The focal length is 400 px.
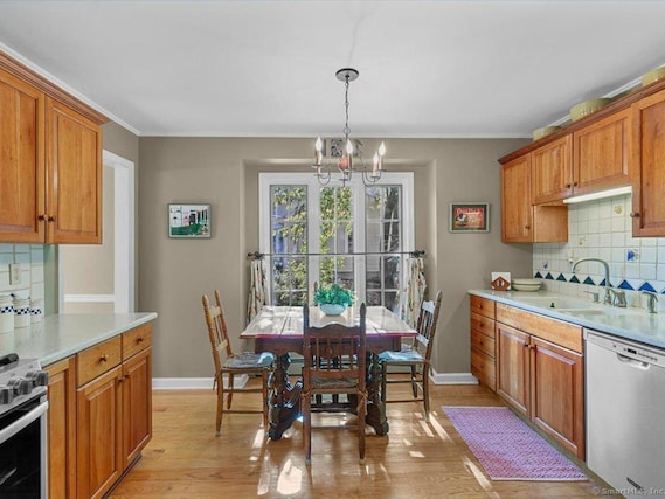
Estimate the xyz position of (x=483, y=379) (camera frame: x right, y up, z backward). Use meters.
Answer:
(1.37, -1.18, -3.66)

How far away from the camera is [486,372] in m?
3.58

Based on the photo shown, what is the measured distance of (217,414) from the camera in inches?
113

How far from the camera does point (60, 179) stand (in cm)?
212

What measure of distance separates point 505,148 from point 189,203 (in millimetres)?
3162

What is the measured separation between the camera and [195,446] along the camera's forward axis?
106 inches

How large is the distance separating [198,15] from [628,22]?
2.15 meters

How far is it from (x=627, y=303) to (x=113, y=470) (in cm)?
344

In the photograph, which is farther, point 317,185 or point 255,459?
point 317,185

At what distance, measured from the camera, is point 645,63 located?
2.51m

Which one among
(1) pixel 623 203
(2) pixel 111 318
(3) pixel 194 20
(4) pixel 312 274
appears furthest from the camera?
(4) pixel 312 274

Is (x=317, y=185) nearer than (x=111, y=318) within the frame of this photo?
No

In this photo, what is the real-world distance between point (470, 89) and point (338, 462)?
267cm

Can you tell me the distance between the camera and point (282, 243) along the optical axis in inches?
171

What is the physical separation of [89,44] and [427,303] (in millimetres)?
2869

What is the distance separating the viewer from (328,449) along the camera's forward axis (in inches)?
105

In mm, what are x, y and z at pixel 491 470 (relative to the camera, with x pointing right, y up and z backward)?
(958, -1335, -2432)

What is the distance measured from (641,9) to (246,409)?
11.7 feet

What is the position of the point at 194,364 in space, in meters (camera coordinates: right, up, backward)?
(-1.34, -1.11, -3.84)

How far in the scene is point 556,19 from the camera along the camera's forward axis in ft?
6.61

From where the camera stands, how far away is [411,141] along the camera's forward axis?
3982 mm

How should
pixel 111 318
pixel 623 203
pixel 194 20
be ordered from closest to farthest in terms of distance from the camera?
pixel 194 20, pixel 111 318, pixel 623 203

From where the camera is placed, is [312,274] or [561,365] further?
[312,274]
